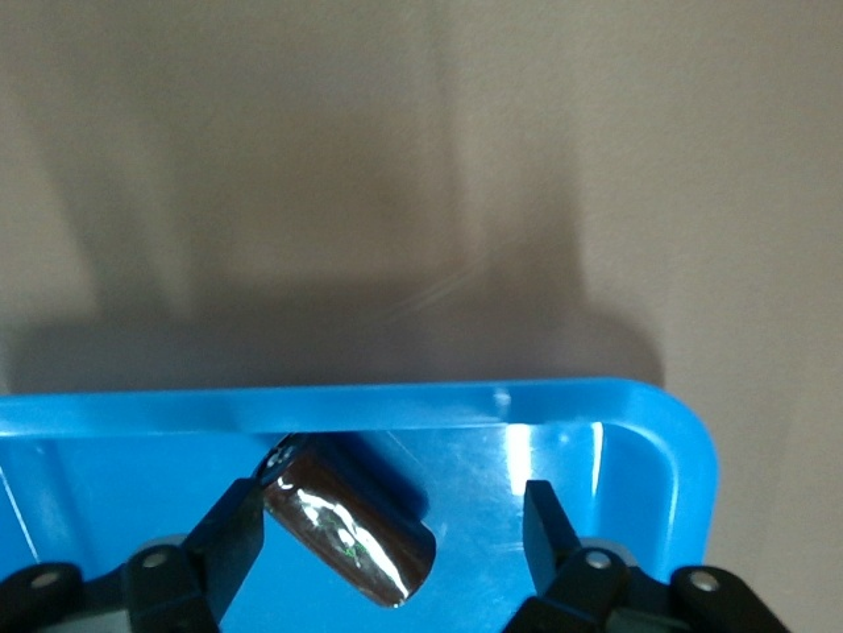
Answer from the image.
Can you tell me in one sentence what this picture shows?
A shiny dark brown cylinder lies in a blue plastic tray on a beige surface, with two black gripper fingers reaching in from the bottom of the view.
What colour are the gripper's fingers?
Black
tool tip to the dark shiny capacitor near (349, 534), distance please
roughly 0.6 in
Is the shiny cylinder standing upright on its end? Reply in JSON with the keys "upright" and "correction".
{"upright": false, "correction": "The shiny cylinder is lying on its side."}
